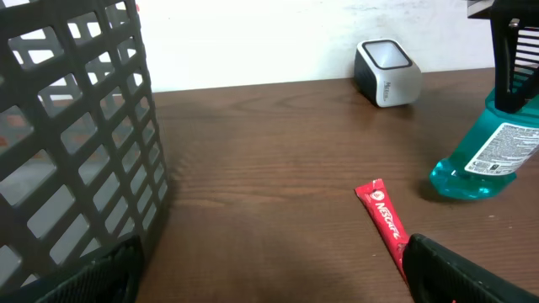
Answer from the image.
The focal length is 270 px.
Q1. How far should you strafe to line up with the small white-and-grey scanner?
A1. 7.7 inches to the right

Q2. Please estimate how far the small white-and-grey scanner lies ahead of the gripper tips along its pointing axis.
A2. 15.5 inches

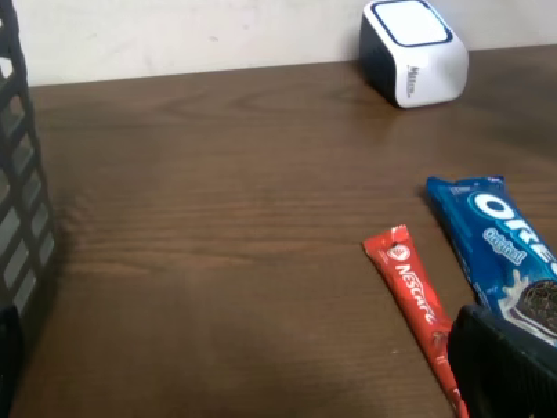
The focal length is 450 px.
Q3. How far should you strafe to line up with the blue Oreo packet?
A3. 6.8 inches to the right

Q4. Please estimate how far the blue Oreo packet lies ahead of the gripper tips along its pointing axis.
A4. 5.9 inches

